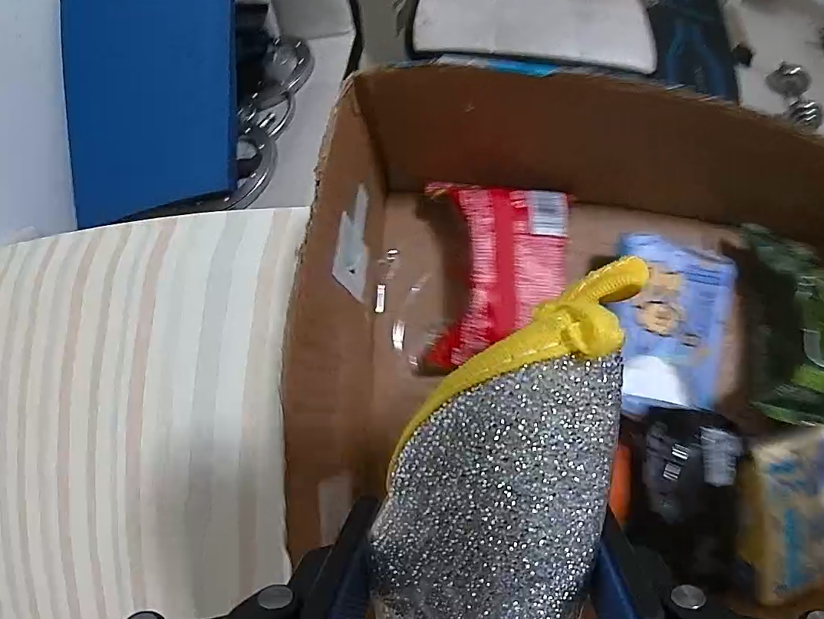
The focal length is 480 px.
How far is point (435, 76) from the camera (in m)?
0.157
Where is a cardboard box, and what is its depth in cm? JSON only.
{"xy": [643, 157], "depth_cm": 20.1}
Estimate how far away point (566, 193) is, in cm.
23.5
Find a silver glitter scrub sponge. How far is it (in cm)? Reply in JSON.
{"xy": [489, 521], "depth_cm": 8.9}
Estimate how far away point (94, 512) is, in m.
0.225
